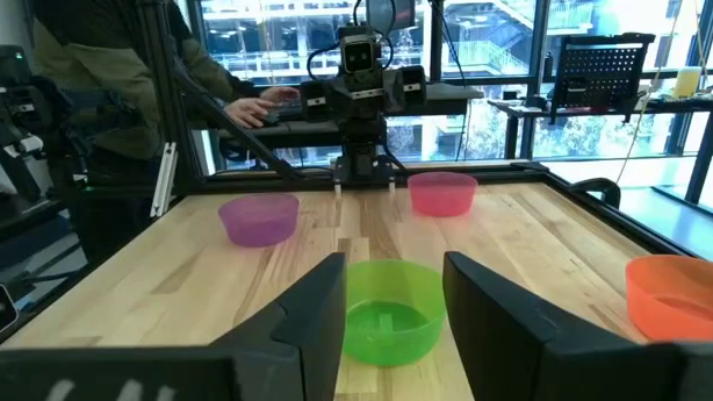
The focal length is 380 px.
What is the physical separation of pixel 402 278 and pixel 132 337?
0.270 m

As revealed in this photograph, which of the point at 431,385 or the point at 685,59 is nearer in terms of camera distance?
the point at 431,385

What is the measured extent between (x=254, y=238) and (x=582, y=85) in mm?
2348

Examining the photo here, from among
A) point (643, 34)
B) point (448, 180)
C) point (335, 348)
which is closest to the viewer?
point (335, 348)

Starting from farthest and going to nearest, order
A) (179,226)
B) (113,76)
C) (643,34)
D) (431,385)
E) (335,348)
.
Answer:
1. (643,34)
2. (113,76)
3. (179,226)
4. (431,385)
5. (335,348)

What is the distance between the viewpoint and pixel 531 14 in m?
3.328

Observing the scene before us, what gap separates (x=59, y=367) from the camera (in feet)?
0.115

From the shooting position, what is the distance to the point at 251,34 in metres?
3.502

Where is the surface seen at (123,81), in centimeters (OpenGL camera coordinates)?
(-49.6, 25.3, -80.6)

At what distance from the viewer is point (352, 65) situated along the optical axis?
577 mm

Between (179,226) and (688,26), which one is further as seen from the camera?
(688,26)

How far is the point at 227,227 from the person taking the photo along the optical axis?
544mm

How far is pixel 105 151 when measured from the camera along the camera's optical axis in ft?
2.810

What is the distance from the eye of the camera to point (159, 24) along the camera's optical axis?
658 millimetres

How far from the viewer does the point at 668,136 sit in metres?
3.464

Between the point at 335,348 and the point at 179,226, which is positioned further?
the point at 179,226

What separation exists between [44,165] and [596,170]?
13.501 feet

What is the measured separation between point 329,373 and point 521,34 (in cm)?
395.1

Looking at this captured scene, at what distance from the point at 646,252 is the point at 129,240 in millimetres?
732

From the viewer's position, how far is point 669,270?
15.14 inches

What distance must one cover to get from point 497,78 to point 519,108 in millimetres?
1180

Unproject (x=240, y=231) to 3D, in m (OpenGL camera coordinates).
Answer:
(-0.163, -0.044, -0.535)

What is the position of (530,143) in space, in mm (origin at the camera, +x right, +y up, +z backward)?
(1643, 538, -3510)
